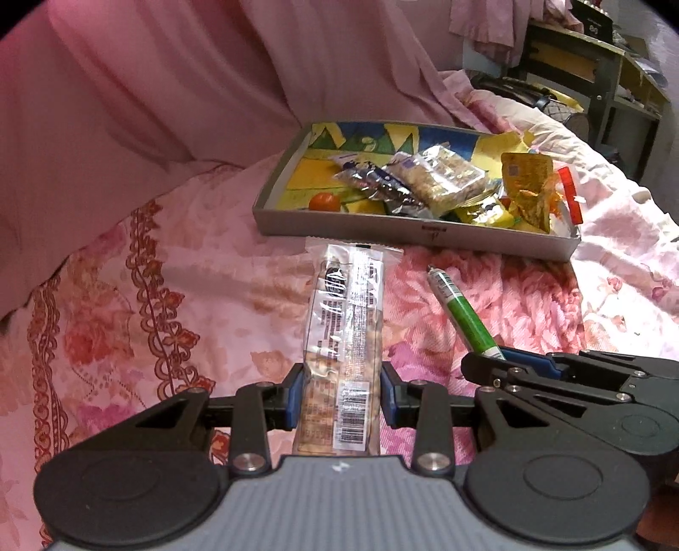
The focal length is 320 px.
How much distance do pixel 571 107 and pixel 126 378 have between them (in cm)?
89.3

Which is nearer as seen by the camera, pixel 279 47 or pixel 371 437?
pixel 371 437

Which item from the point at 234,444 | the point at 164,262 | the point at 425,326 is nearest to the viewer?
the point at 234,444

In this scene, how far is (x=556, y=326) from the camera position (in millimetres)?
249

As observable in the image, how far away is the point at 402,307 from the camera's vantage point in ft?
0.872

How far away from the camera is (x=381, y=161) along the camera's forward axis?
0.417 meters

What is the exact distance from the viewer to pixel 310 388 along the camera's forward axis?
0.427ft

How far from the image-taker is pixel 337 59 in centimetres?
47.7

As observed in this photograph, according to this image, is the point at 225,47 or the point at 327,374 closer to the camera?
the point at 327,374

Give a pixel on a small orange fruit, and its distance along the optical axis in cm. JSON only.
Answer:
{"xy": [325, 201], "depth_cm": 31.9}

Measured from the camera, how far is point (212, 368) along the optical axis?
23.5 centimetres

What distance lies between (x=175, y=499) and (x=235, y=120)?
0.572 metres

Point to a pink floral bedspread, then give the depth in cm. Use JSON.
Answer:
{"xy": [149, 297], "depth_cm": 27.6}

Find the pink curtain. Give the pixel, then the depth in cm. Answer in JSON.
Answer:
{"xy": [149, 85], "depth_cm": 32.8}

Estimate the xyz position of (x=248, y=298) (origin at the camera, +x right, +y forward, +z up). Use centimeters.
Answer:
(-8.3, 27.1, -0.4)

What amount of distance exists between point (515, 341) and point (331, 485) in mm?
248

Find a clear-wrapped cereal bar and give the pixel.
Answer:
[346,335]

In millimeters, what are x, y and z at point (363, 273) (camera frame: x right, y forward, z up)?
(12, 165, 11)

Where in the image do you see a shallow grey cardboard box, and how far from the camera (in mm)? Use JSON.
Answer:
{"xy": [416, 235], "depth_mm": 298}

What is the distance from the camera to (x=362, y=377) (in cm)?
13.3

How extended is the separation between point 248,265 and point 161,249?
115 mm

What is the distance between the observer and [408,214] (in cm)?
29.6
